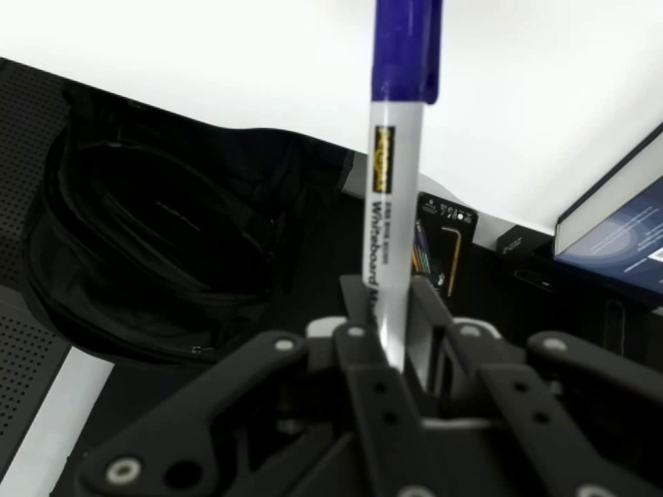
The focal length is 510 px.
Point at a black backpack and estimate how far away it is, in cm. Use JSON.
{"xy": [161, 228], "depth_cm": 54.8}
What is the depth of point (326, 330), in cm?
14.0
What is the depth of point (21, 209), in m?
0.732
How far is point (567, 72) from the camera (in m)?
0.319
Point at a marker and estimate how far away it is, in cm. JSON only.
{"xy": [395, 172], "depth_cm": 14.4}
